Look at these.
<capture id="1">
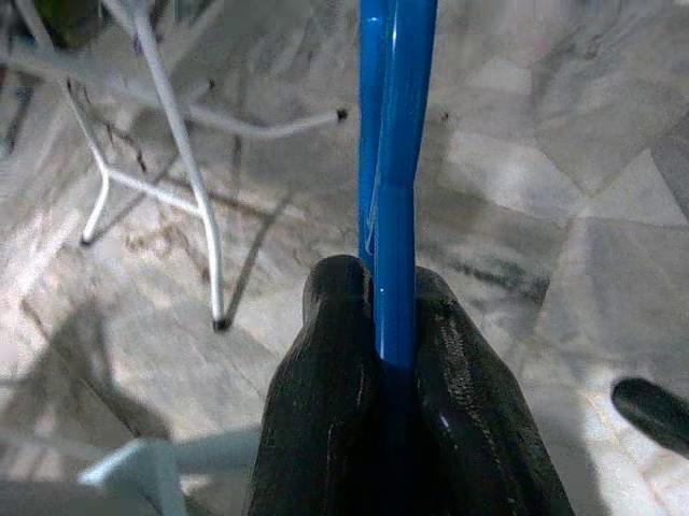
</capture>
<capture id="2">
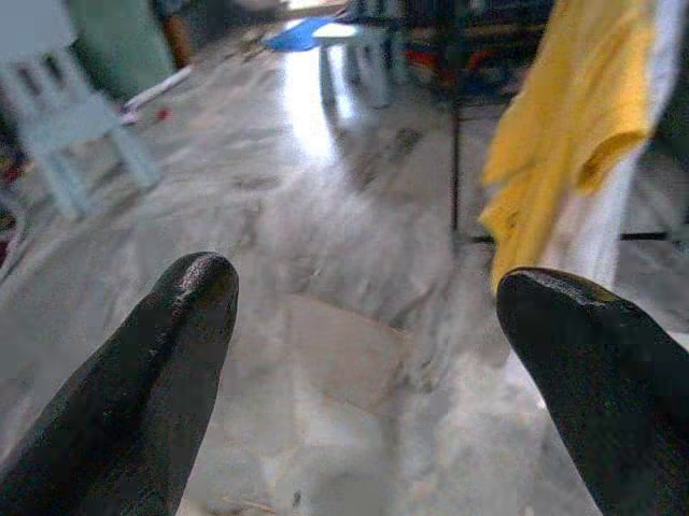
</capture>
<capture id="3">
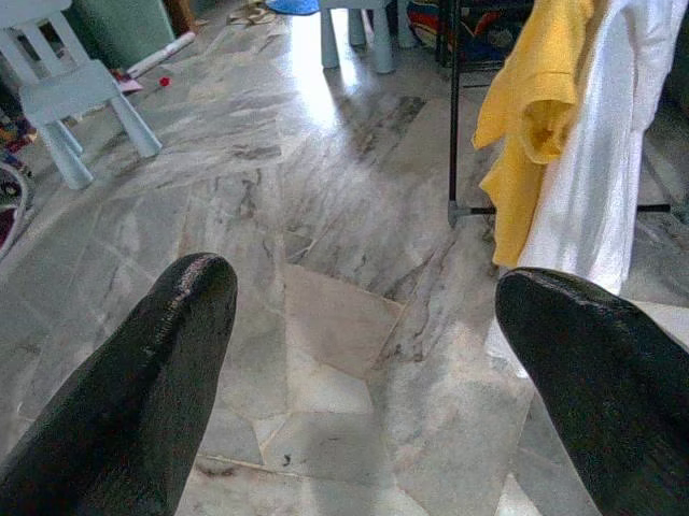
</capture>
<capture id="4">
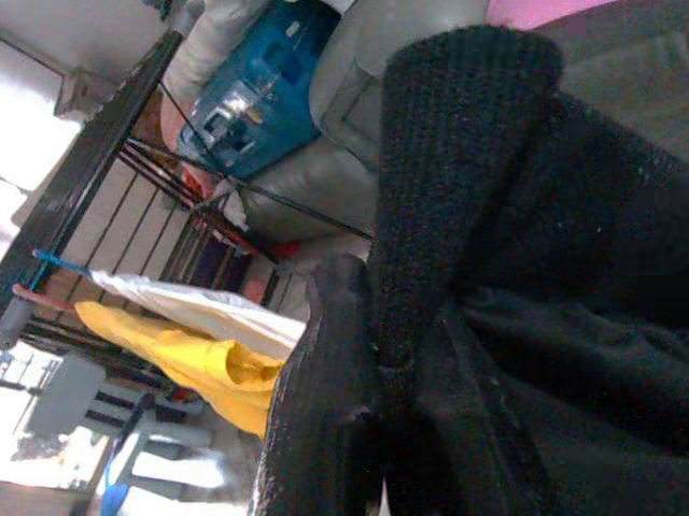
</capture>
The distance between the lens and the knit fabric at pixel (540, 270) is 9.4 centimeters.
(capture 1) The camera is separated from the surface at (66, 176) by 129.4 centimeters.
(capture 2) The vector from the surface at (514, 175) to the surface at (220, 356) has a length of 57.0 centimeters.
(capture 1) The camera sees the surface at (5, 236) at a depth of 127.4 centimeters.
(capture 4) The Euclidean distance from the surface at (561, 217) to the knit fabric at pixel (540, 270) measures 1.2 centimeters.
